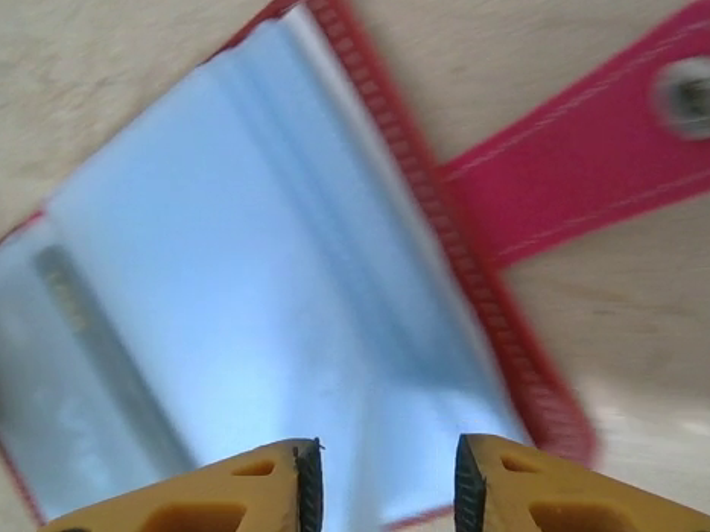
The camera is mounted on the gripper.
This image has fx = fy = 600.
the surface at (14, 289) z distance from camera - 15.9 cm
the surface at (698, 88) depth estimate - 8.8 cm
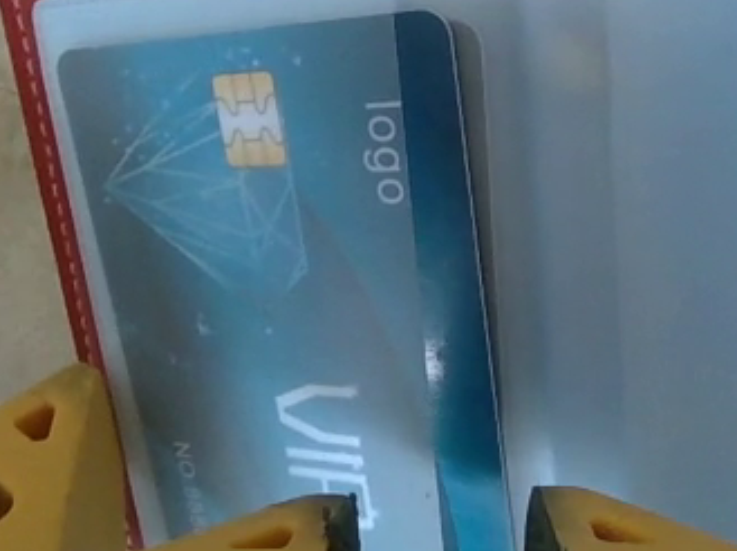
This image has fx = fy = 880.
the surface at (520, 57) z distance from camera - 8.8 cm
the surface at (547, 319) depth estimate - 9.9 cm
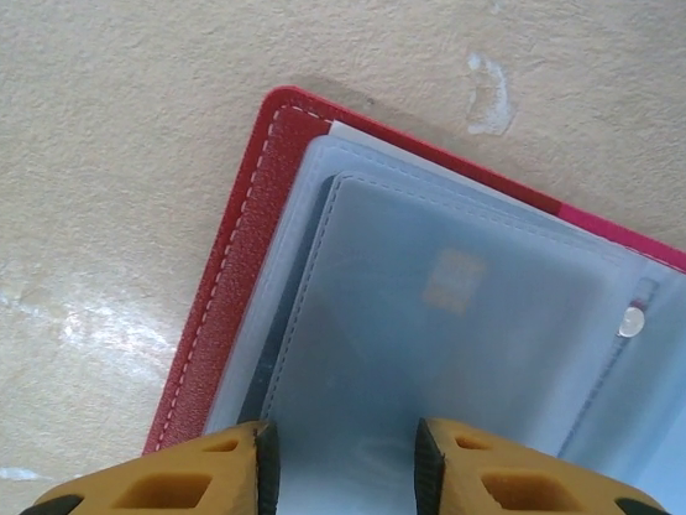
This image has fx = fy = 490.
the surface at (609, 47) z distance from camera - 9.1 cm
the surface at (679, 139) depth estimate - 9.3 cm
